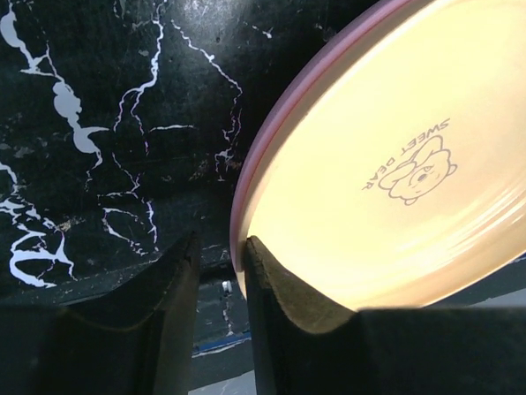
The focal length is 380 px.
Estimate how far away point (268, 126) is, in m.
0.124
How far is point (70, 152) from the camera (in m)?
0.142
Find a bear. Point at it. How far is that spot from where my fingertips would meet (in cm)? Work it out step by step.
Where the fingertips would meet: pixel (220, 242), depth ≈ 14.9 cm
Bear: pixel (418, 175), depth ≈ 18.0 cm
Forward = object depth - fingertip depth = 18.0 - 14.9 = 3.1 cm
Right of the fingertips ≈ 9.4 cm
Down from the fingertips ≈ -2.8 cm
Distance = √(forward² + right² + down²) = √(3.1² + 9.4² + (-2.8)²) = 10.3 cm
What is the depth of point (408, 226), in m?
0.206
